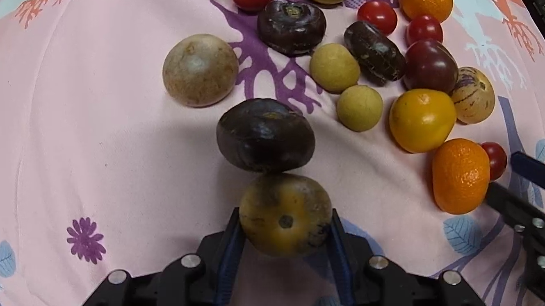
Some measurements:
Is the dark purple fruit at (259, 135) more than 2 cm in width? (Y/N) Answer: Y.
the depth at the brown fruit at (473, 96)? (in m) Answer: It's roughly 0.13 m from the lens.
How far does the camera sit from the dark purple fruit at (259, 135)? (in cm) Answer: About 9 cm.
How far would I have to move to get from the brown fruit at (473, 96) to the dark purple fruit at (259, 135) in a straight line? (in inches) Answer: I get 6 in.
